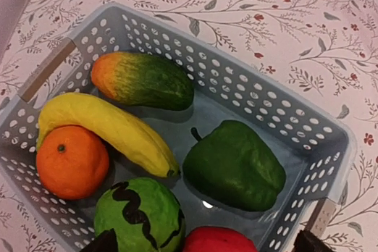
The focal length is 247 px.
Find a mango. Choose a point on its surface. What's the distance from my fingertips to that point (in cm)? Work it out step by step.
Where the fingertips would meet: pixel (206, 245), depth ≈ 9.4 cm
Mango: pixel (141, 80), depth ≈ 23.7 cm
Forward = object depth − fingertip depth = 23.7 − 9.4 = 14.3 cm
Right of the fingertips ≈ -6.4 cm
Down from the fingertips ≈ -9.1 cm
Distance = √(forward² + right² + down²) = √(14.3² + (-6.4)² + (-9.1)²) = 18.1 cm
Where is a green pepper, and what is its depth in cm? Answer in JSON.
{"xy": [233, 164], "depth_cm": 19.3}
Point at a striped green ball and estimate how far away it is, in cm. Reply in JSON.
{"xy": [139, 220], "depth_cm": 16.4}
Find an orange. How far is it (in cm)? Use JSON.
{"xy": [72, 162], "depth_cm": 19.2}
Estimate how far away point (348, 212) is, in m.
0.237
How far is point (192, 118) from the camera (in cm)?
27.7
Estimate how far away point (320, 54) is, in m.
0.320
